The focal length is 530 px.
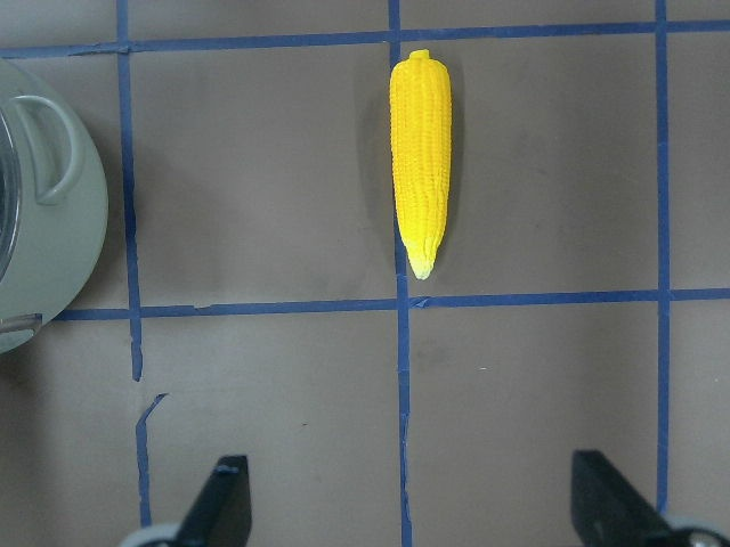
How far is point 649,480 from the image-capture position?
48.5 centimetres

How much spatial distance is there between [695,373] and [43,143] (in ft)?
1.84

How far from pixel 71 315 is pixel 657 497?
1.843ft

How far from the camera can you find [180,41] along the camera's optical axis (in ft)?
1.54

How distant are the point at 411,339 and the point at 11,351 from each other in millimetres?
365

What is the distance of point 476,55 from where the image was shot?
467 mm

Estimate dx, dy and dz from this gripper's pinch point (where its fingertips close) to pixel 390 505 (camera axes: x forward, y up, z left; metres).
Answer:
(0.327, -0.154, -0.010)

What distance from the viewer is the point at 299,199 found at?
1.558 ft

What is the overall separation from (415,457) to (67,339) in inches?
13.21

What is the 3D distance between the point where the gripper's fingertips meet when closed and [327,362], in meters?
0.33

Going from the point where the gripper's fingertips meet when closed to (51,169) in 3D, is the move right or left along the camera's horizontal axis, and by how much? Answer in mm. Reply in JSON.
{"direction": "left", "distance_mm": 229}

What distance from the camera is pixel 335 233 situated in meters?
0.48

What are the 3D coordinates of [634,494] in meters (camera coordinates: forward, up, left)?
(0.119, -0.050, -0.061)

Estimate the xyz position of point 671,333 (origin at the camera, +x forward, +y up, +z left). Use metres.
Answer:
(0.478, -0.052, -0.276)

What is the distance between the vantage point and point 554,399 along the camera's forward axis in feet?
1.58

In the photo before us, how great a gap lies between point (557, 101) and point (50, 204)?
413 mm

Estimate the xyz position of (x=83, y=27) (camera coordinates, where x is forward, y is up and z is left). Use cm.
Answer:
(46.8, 22.0, 25.1)

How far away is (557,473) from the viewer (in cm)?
48.5

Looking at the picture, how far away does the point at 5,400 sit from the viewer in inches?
19.10

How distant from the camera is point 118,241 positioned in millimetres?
477

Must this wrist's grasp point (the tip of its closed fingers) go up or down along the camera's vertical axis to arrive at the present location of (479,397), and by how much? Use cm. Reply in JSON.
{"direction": "down", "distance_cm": 5.3}

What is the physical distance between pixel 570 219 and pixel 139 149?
0.39 m
